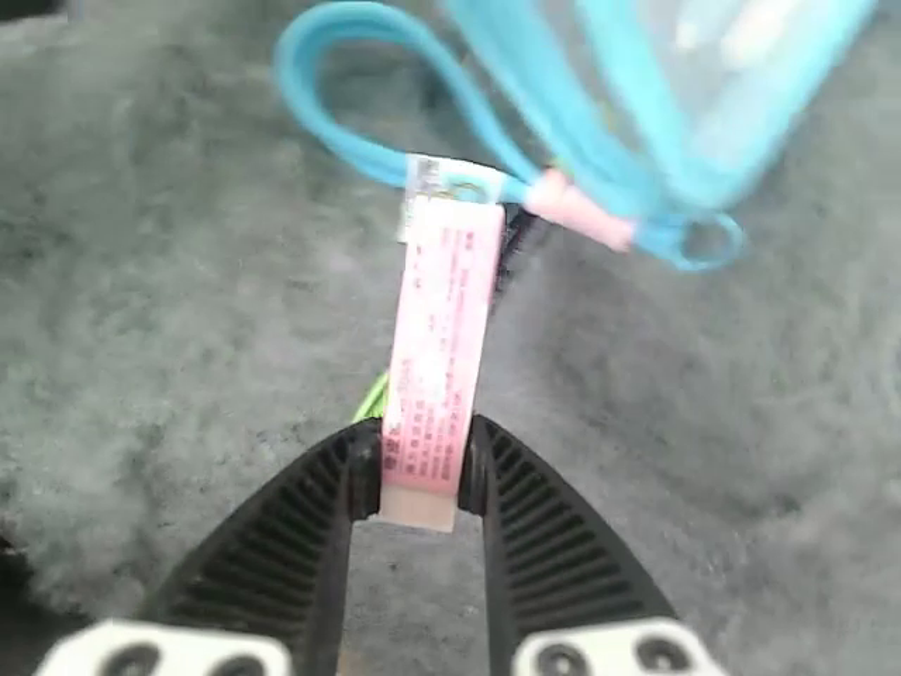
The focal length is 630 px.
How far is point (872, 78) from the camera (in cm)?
21.6
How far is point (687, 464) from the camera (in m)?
0.23
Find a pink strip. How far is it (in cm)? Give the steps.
Position in the image: (455, 235)
Edge pixels: (413, 488), (461, 202)
Size in the image = √((461 − 413)² + (488 − 202)²) = 290 px
Actual size ≈ 5.4 cm
Depth = focal length × actual size ÷ size in the image = 630 × 5.4 ÷ 290 = 11.7 cm
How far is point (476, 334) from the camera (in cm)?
11.7
